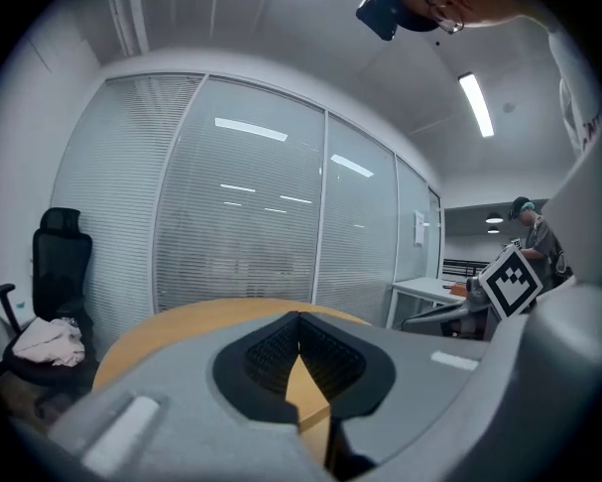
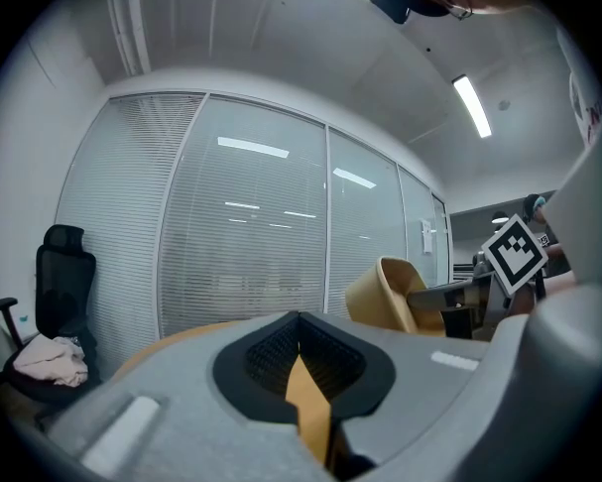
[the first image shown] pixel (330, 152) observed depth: 1185 millimeters.
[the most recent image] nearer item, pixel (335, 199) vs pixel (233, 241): Pixel (233, 241).
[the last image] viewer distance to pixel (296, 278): 986 millimeters.
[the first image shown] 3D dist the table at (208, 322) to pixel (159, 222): 647 millimeters.
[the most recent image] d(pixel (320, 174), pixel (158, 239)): 1218 millimeters.
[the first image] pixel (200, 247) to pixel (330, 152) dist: 1248 millimeters.
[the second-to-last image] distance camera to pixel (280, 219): 1002 millimeters.
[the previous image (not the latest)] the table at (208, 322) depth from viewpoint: 528 millimeters.
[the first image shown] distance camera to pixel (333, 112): 1193 millimeters.
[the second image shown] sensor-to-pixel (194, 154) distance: 781 millimeters.
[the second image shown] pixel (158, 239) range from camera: 658 millimeters.
